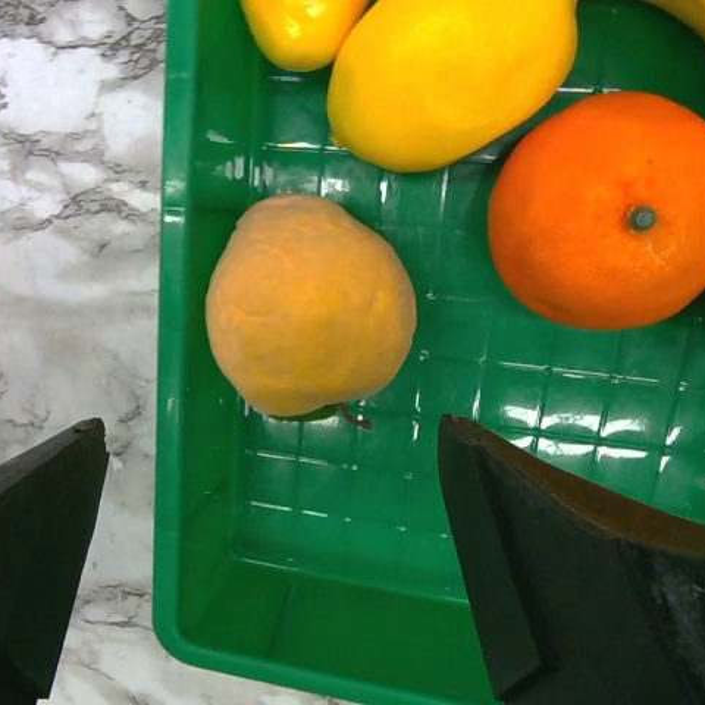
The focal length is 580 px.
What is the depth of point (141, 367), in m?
0.28
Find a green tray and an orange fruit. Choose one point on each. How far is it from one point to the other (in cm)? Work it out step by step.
Green tray: at (307, 566), depth ~ 28.5 cm
Orange fruit: at (617, 201), depth ~ 16.3 cm
Difference across the image ~ 17.1 cm
Depth difference = 28.5 - 16.3 = 12.2 cm
Straight-line distance = sqrt(difference across the image**2 + depth difference**2) = sqrt(17.1**2 + 12.2**2) = 21.0 cm
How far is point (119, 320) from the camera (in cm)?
28.1
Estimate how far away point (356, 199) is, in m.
0.24
